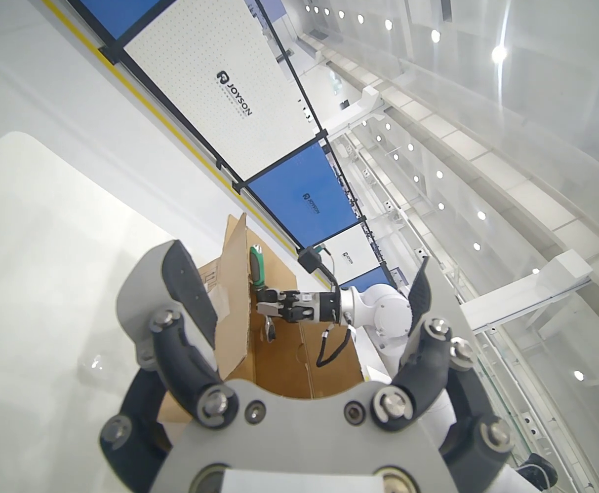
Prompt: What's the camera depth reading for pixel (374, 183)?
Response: 724 cm

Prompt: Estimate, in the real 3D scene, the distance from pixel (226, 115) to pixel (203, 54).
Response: 49 cm

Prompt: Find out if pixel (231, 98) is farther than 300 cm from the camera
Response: no

